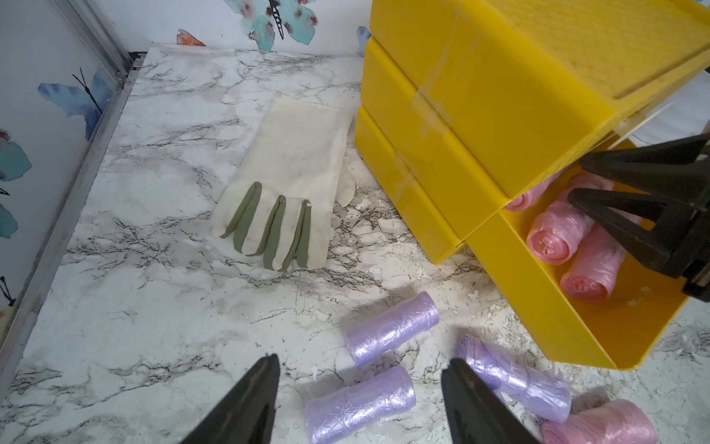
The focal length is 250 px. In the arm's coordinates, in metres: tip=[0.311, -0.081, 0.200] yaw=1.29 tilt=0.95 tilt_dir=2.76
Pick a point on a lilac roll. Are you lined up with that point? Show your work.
Lilac roll: at (360, 404)
Spot straight below the gripper: (335, 365)
Error right in the image ≈ 0.023 m
Error up in the image ≈ -0.030 m
Image right, in the arm's axes = (cos(yaw), sin(yaw)) = (cos(1.29), sin(1.29)) = (0.277, 0.961)
Image up, in the arm's axes = (-sin(yaw), cos(yaw)) = (-0.961, 0.277)
Move = error right × image right + error up × image up = 0.023 × (0.277, 0.961) + (-0.030) × (-0.961, 0.277) = (0.035, 0.014) m
Goal = tip + move = (0.311, -0.081) + (0.035, 0.014) = (0.346, -0.067) m
Length of the move = √(0.035² + 0.014²) = 0.038 m
Lined up (within 0.02 m)? 0.038 ≥ 0.02, so no
